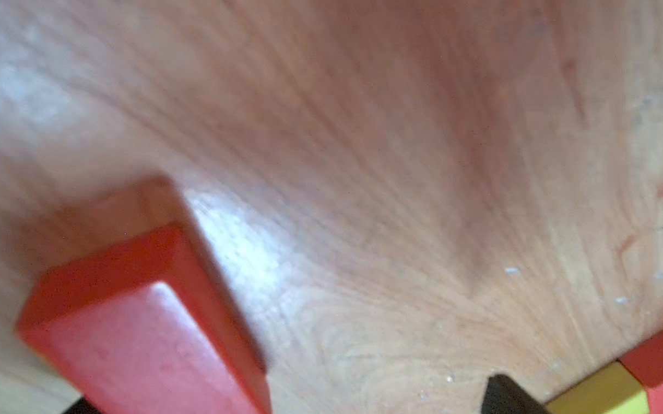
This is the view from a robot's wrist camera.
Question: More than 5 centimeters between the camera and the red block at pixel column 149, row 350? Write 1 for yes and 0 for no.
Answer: 1

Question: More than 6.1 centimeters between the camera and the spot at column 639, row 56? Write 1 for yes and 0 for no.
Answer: 1

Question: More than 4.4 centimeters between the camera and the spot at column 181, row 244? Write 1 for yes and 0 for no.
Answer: 1

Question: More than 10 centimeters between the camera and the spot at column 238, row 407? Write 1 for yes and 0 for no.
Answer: 0

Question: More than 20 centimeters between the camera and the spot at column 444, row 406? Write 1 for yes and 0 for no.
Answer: 0

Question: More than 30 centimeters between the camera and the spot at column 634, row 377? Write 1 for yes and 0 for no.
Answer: 0

